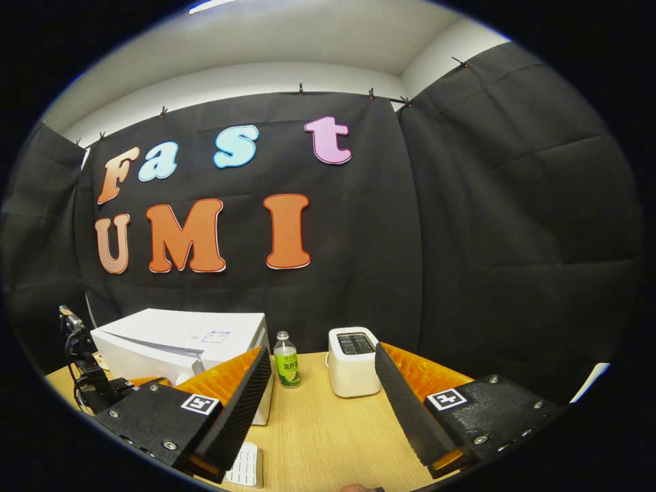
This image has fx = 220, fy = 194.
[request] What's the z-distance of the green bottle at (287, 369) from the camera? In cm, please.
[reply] about 47.4 cm
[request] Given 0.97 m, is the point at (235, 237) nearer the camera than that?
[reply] yes
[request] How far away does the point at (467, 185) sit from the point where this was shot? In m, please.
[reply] about 0.679 m
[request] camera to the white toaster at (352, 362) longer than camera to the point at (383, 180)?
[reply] no
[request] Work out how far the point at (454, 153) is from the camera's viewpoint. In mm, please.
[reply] about 724 mm
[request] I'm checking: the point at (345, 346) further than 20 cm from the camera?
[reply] yes
